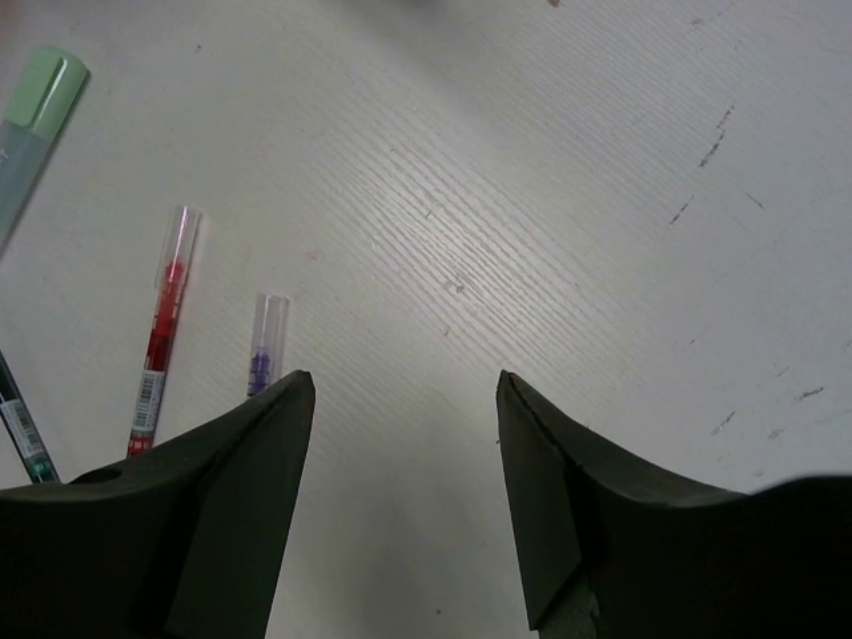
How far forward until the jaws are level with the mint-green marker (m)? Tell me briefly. Something like 0.181 m.
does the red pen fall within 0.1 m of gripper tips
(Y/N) N
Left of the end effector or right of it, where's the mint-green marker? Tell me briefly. Left for the mint-green marker.
